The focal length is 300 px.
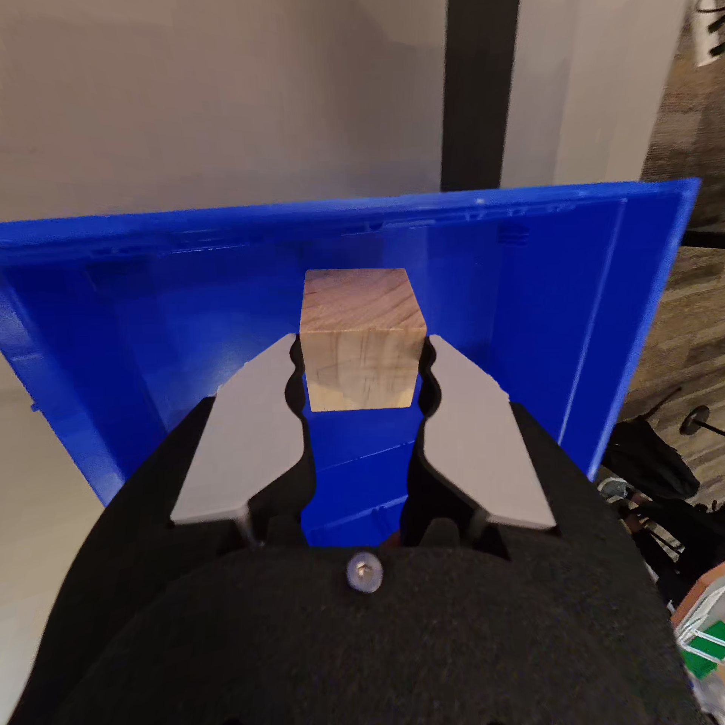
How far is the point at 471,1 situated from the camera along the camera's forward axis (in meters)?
0.166

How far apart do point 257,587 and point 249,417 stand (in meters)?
0.043

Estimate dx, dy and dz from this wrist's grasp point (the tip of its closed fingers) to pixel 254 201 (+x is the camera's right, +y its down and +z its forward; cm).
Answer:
(-6.1, -8.0, 2.7)

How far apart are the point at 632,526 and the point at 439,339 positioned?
2.994m

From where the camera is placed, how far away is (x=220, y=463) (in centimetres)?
7.1

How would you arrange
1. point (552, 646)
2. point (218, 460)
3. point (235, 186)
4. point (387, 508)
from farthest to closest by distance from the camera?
point (387, 508) > point (235, 186) > point (218, 460) > point (552, 646)

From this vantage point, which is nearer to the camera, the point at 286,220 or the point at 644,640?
the point at 644,640

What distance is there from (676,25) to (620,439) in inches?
83.11

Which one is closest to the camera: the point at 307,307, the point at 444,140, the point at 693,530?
the point at 307,307

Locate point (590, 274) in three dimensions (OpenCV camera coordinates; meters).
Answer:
(0.135, -0.052, 0.180)

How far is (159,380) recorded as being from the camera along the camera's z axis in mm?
188

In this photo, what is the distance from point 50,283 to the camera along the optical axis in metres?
0.131

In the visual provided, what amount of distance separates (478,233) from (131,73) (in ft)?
0.689

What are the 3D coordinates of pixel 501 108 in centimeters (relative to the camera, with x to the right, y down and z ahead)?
(8.9, -16.2, 19.4)

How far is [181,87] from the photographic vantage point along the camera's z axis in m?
0.142

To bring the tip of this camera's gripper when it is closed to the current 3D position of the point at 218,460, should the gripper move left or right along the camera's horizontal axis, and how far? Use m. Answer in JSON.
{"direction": "left", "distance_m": 0.034}

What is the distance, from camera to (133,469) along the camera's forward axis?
0.165 metres

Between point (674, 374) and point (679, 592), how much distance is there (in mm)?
1167

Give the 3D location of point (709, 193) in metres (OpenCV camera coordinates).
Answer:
(1.498, -0.729, 1.312)

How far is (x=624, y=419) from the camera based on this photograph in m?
1.865

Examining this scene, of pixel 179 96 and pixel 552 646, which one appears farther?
pixel 179 96

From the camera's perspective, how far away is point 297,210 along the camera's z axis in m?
0.087

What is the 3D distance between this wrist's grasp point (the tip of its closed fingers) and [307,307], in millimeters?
31

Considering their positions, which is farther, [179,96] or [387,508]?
[387,508]

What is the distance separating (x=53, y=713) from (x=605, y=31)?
36.0 centimetres

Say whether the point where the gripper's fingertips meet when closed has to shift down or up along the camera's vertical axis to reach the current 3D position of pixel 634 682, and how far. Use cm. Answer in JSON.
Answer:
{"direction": "down", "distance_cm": 5.3}

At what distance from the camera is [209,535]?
5.8cm
